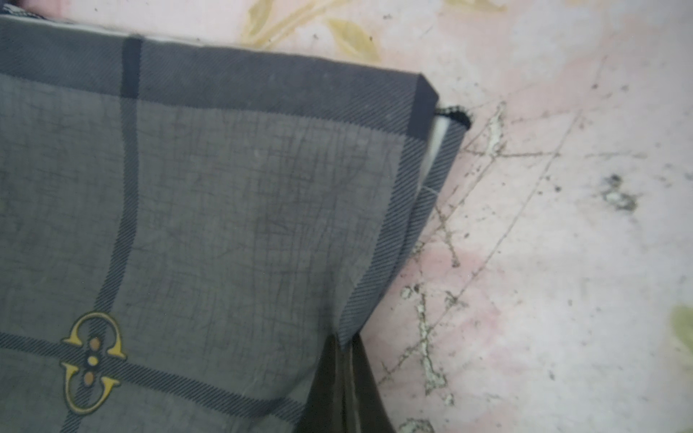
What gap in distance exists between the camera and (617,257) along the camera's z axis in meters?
0.082

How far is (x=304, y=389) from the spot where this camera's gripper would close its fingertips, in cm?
2.2

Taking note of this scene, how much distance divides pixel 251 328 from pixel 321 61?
10.2 cm

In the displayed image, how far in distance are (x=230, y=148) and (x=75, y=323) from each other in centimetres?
10.5

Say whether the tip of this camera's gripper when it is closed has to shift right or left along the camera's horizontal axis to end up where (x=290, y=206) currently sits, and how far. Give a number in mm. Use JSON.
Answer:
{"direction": "left", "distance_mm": 21}

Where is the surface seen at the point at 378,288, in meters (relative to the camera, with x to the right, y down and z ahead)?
(0.013, 0.026, 0.088)

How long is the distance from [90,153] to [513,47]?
6.99 inches

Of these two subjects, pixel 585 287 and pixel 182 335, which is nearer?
pixel 585 287

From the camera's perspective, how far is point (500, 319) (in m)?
0.087

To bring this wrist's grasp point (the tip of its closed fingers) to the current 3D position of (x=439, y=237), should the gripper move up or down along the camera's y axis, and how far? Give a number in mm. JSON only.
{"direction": "up", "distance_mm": 41}

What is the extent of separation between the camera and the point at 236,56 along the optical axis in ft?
0.318

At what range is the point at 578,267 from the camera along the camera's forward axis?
84mm

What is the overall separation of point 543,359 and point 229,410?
0.396 feet

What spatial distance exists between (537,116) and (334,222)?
80 millimetres

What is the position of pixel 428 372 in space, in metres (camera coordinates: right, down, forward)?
(0.032, 0.057, 0.091)

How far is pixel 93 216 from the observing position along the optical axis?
110 mm

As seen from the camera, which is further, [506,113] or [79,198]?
[79,198]

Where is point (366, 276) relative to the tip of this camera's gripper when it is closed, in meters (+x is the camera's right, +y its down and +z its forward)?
(0.009, -0.028, -0.007)

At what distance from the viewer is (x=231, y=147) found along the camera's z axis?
0.098 m

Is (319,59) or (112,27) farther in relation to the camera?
(112,27)

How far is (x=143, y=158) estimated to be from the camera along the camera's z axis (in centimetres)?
10.5

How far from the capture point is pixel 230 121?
0.097 meters

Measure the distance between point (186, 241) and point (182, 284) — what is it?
17mm

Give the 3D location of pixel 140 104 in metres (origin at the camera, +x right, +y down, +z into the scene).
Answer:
(-0.087, -0.043, 0.104)

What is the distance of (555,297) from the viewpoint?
0.085 m
